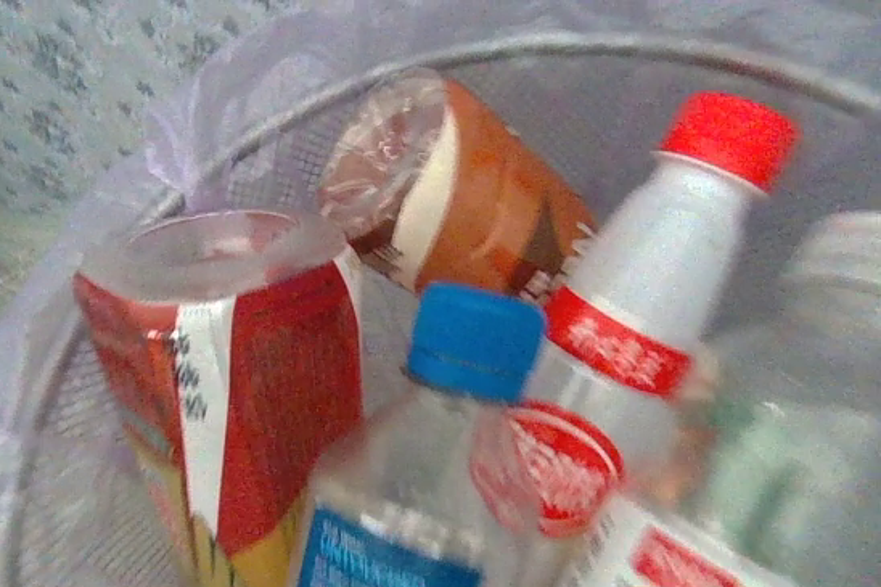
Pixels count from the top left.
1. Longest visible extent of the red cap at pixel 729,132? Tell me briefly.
The actual length of the red cap at pixel 729,132 is close to 0.029 m.
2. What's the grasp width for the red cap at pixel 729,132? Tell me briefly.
The red cap at pixel 729,132 is roughly 0.018 m across.
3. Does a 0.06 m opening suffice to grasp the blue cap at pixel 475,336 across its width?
Yes
